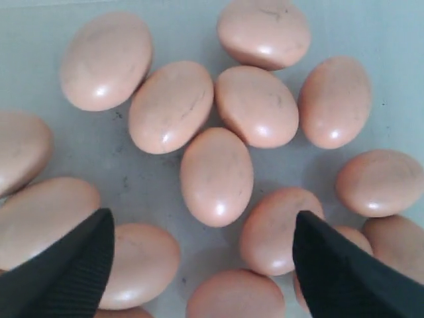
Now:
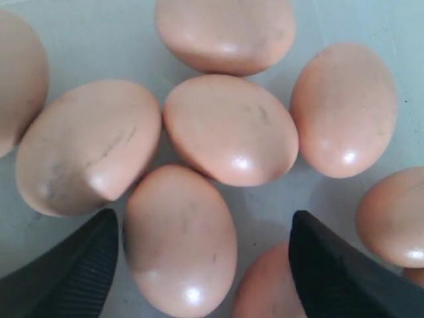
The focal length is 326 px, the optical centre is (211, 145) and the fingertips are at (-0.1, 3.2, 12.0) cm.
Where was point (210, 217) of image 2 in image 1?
[241, 162]
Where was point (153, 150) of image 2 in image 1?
[207, 114]
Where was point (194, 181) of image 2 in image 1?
[234, 140]
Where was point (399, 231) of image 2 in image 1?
[363, 187]
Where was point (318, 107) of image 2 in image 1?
[317, 98]
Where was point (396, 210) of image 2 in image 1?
[362, 173]
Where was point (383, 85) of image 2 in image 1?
[363, 87]
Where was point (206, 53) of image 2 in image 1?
[249, 51]
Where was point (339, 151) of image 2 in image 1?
[328, 128]
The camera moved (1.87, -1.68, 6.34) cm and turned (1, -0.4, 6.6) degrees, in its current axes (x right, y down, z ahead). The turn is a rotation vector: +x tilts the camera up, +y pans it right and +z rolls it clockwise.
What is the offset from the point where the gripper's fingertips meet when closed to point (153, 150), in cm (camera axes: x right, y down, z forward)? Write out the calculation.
Match in image 1: (207, 114)
Lens distortion: small
Corrected for the turn = (207, 114) rotated by (-1, 0.4, -6.6) degrees = (206, 120)
Shift in x = 206 - 153 = 53 px
Pixels from centre = 206 - 211 = -5 px
Depth = (focal length · move right - pixels from centre · move ahead) / shift = (326 · 1.87 - (-5) · 6.34) / 53 = (609.62 - (-31.7)) / 53 = 641.32 / 53 = 12.1 cm
Right of the camera = (x - centre x) · depth / focal length = (153 - 211) · 12.1 / 326 = -2.2 cm
Down from the camera = (y - centre y) · depth / focal length = (150 - 145) · 12.1 / 326 = 0.2 cm
Offset = (right, down, depth) - fingertips = (-2.2, 0.2, 12.1) - (-0.1, 3.2, 12.0) = (-2.1, -3.0, 0.1) cm
Would closing now pinch that exact spot? no
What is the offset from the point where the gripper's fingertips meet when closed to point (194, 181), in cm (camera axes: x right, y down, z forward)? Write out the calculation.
Match in image 1: (234, 140)
Lens distortion: small
Corrected for the turn = (234, 140) rotated by (-1, 0.4, -6.6) degrees = (236, 143)
Shift in x = 236 - 194 = 42 px
Pixels from centre = 236 - 211 = 25 px
Depth = (focal length · move right - pixels from centre · move ahead) / shift = (326 · 1.87 - 25 · 6.34) / 42 = (609.62 - 158.5) / 42 = 451.12 / 42 = 10.7 cm
Right of the camera = (x - centre x) · depth / focal length = (194 - 211) · 10.7 / 326 = -0.6 cm
Down from the camera = (y - centre y) · depth / focal length = (181 - 145) · 10.7 / 326 = 1.2 cm
Offset = (right, down, depth) - fingertips = (-0.6, 1.2, 10.7) - (-0.1, 3.2, 12.0) = (-0.5, -2.0, -1.3) cm
Would closing now pinch that exact spot? no
